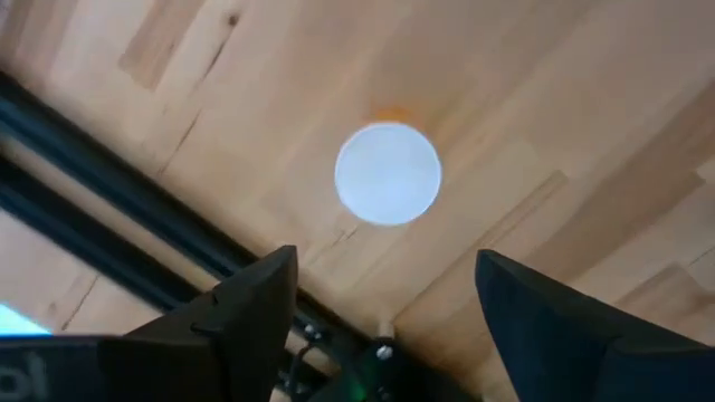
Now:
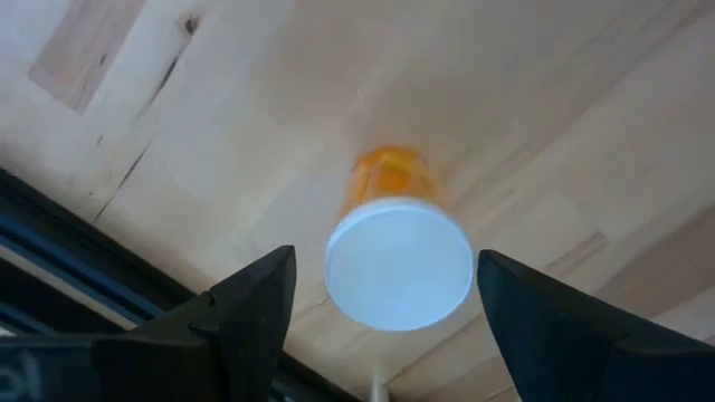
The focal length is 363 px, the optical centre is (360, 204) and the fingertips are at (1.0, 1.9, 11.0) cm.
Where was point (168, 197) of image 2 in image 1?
[213, 155]
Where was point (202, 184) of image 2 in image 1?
[240, 145]
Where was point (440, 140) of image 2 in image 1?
[423, 98]
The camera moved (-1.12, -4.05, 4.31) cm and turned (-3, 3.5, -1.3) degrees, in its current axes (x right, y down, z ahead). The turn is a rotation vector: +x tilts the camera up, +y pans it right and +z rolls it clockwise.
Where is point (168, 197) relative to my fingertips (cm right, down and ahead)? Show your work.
In image 1: (213, 155)
Lens distortion: small
With the camera's turn undone = (213, 155) rotated by (3, -3.5, 1.3) degrees = (186, 130)
Shift in y = 130 − 197 = -67 px
Pixels from centre = 130 − 204 = -74 px
Depth = (focal length × move down − pixels from centre × move ahead) ÷ shift = (363 × (-4.05) − (-74) × 4.31) ÷ (-67) = (-1470.15 − (-318.94)) ÷ (-67) = -1151.21 ÷ (-67) = 17.2 cm
Right of the camera = (x − centre x) × depth ÷ focal length = (168 − 360) × 17.2 ÷ 363 = -9.1 cm
Down from the camera = (y − centre y) × depth ÷ focal length = (197 − 204) × 17.2 ÷ 363 = -0.3 cm
Offset = (right, down, depth) − fingertips = (-9.1, -0.3, 17.2) − (1.0, 1.9, 11.0) = (-10.1, -2.2, 6.2) cm
Between the fingers? no
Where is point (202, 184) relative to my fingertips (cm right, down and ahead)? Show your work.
In image 1: (240, 145)
Lens distortion: small
With the camera's turn undone = (240, 145) rotated by (3, -3.5, 1.3) degrees = (215, 121)
Shift in y = 121 − 184 = -63 px
Pixels from centre = 121 − 204 = -83 px
Depth = (focal length × move down − pixels from centre × move ahead) ÷ shift = (363 × (-4.05) − (-83) × 4.31) ÷ (-63) = (-1470.15 − (-357.73)) ÷ (-63) = -1112.42 ÷ (-63) = 17.7 cm
Right of the camera = (x − centre x) × depth ÷ focal length = (202 − 360) × 17.7 ÷ 363 = -7.7 cm
Down from the camera = (y − centre y) × depth ÷ focal length = (184 − 204) × 17.7 ÷ 363 = -1.0 cm
Offset = (right, down, depth) − fingertips = (-7.7, -1.0, 17.7) − (1.0, 1.9, 11.0) = (-8.7, -2.9, 6.7) cm
Between the fingers? no
